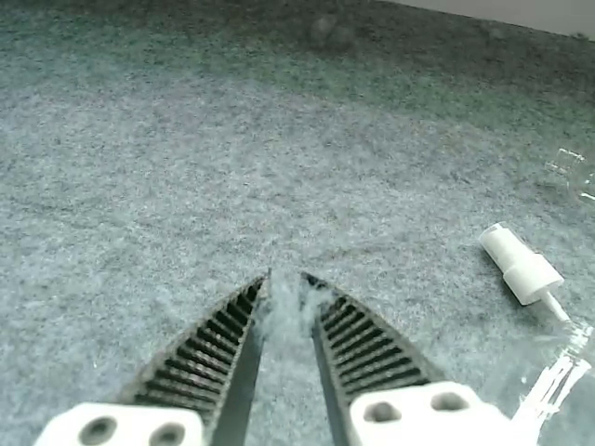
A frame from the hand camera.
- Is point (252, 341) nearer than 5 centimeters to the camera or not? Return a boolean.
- False
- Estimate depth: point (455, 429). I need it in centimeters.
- 6.8 centimeters
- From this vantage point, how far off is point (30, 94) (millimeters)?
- 304 millimeters
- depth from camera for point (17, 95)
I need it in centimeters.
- 30.1 centimeters
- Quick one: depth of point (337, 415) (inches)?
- 3.3 inches
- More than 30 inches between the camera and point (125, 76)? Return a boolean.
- False
